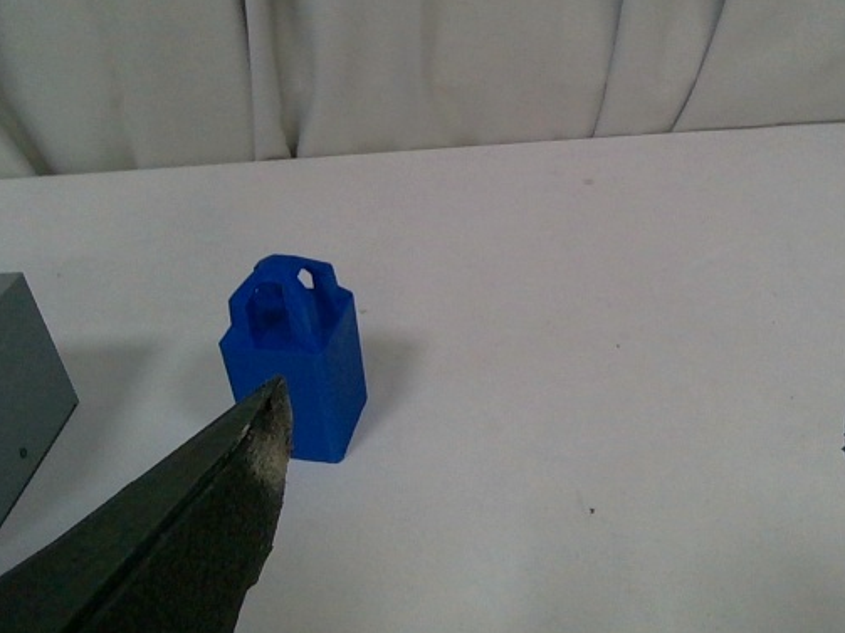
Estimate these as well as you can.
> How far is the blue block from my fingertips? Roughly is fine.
roughly 21 centimeters
